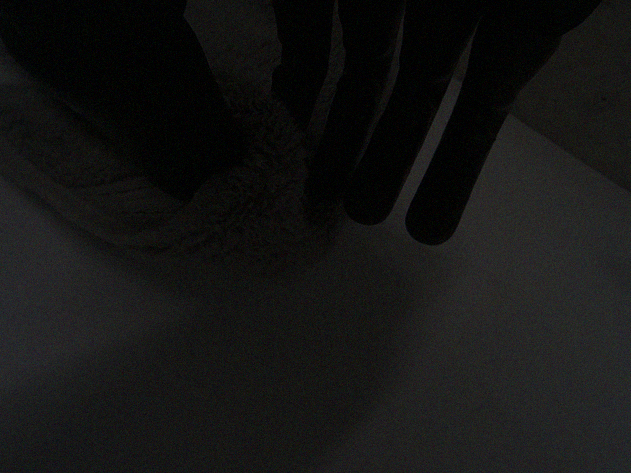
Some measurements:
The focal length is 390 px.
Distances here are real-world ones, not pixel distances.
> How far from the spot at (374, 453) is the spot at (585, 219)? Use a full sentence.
Between the spot at (585, 219) and the spot at (374, 453), the distance is 32.8 centimetres.
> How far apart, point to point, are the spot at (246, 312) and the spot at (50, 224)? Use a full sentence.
The direct distance between the spot at (246, 312) and the spot at (50, 224) works out to 6.5 centimetres.
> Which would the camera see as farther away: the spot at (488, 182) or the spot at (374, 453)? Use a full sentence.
In this photo, of the spot at (488, 182) and the spot at (374, 453), the more distant one is the spot at (488, 182).
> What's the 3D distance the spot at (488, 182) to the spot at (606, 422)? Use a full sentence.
The distance separating the spot at (488, 182) and the spot at (606, 422) is roughly 19.1 centimetres.
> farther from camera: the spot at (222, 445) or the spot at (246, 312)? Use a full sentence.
Of the two, the spot at (222, 445) and the spot at (246, 312), the farther is the spot at (246, 312).
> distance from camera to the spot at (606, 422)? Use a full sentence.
The spot at (606, 422) has a depth from the camera of 15.1 centimetres.
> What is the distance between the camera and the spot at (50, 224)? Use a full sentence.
The photo places the spot at (50, 224) at a depth of 11.6 centimetres.
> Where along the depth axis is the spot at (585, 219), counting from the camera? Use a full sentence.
In camera coordinates, the spot at (585, 219) has a depth of 33.5 centimetres.
